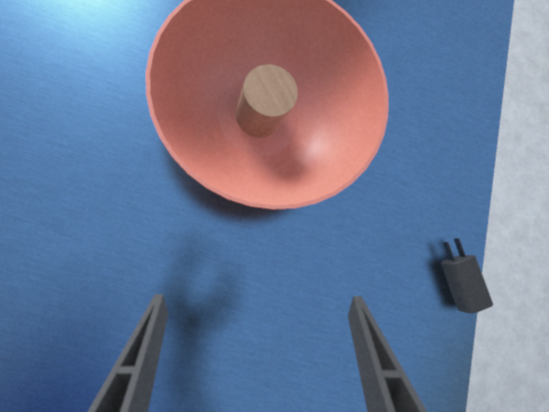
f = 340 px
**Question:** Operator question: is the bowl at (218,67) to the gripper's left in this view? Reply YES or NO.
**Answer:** YES

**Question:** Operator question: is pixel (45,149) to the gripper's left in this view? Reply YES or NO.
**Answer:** YES

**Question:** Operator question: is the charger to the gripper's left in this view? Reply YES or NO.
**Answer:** NO

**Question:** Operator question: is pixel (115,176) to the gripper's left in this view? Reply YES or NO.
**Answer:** YES

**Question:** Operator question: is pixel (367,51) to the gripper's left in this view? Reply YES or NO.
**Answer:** NO

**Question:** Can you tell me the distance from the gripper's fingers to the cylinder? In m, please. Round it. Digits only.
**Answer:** 0.19

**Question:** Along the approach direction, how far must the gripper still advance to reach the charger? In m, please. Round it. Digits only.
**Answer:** 0.13

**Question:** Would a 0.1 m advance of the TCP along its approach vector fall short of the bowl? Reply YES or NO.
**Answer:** YES

